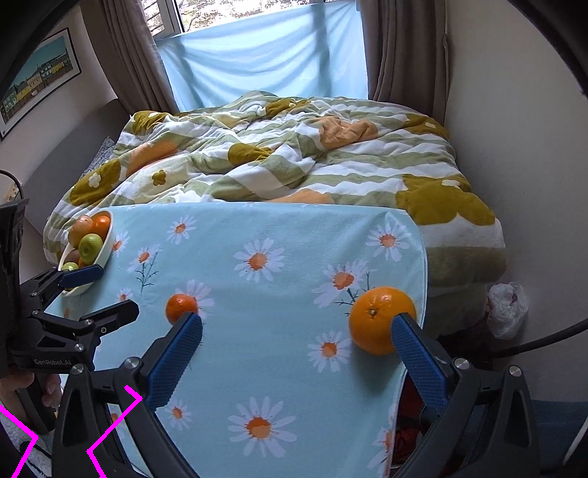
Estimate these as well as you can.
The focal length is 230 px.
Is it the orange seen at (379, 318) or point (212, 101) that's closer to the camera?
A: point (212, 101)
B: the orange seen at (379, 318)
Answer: B
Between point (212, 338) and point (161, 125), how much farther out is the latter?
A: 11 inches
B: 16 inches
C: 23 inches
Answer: C
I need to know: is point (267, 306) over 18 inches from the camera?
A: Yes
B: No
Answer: B
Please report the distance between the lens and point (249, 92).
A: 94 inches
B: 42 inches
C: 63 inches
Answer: B
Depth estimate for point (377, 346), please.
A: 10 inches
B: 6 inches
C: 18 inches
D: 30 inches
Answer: B
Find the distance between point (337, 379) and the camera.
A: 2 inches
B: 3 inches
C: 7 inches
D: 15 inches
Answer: C
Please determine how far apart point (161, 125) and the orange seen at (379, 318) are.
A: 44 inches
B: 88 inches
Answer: A
